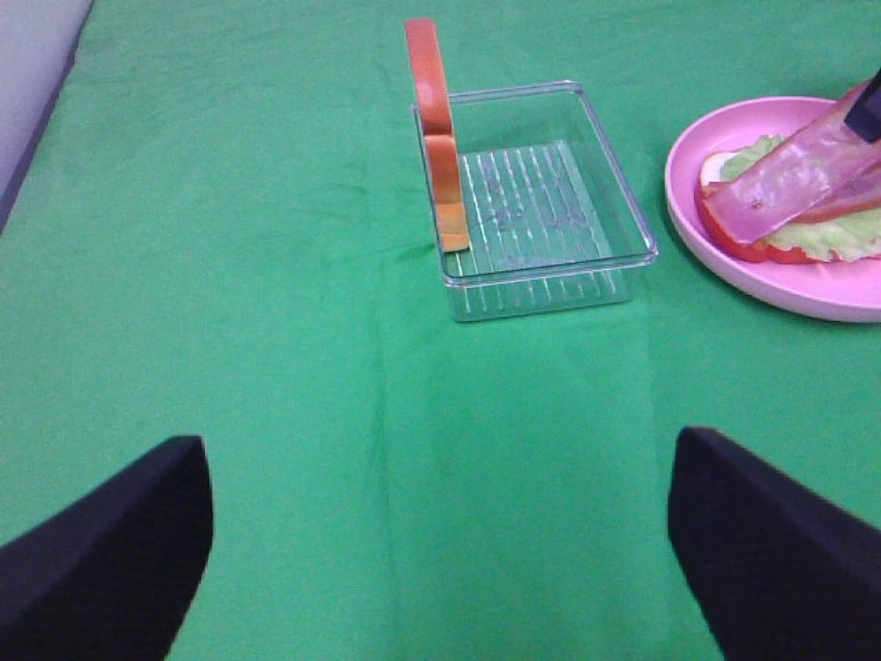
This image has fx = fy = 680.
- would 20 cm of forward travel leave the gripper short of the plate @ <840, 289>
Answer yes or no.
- yes
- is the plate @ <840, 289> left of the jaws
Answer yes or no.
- no
